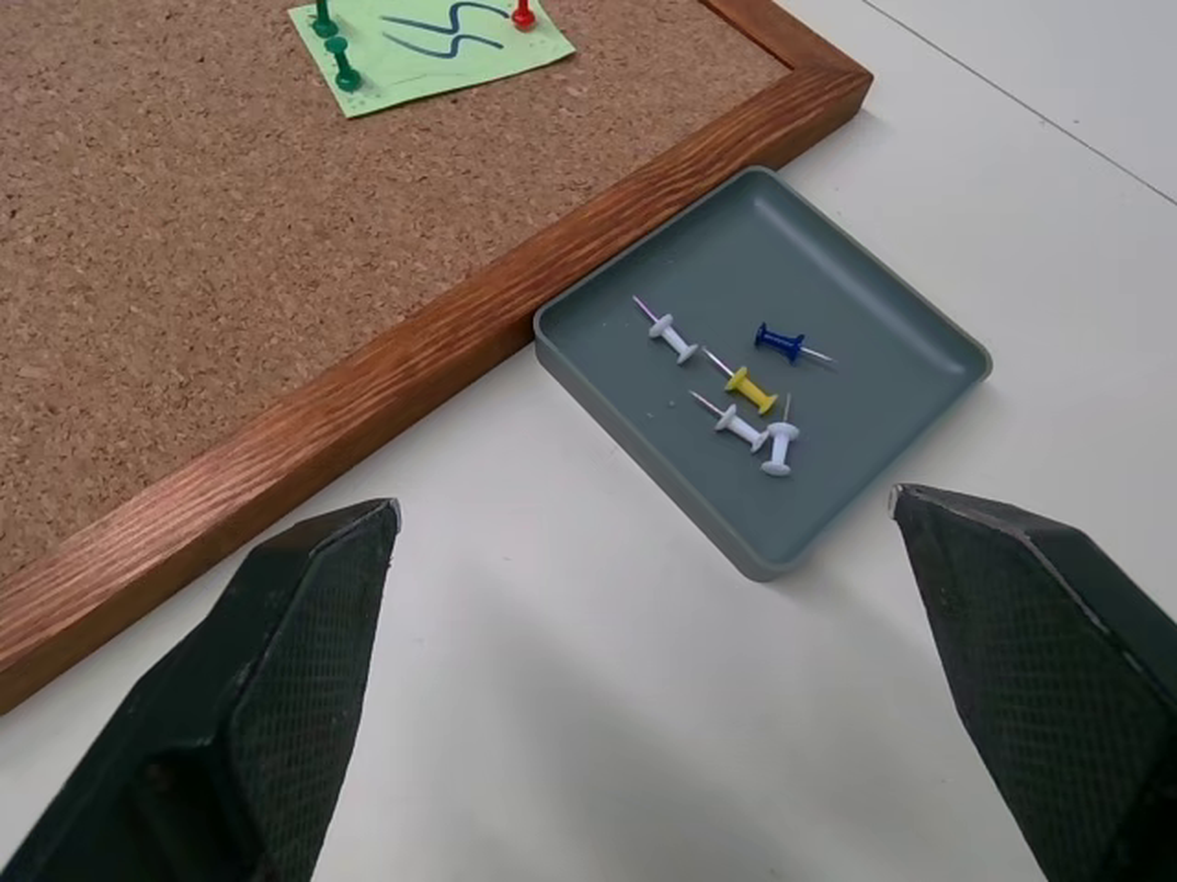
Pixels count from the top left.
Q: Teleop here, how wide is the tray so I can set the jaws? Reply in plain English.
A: From the image, the width of the tray is estimated at 90 millimetres.
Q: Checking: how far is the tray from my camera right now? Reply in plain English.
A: The tray appears at a camera distance of 207 millimetres.
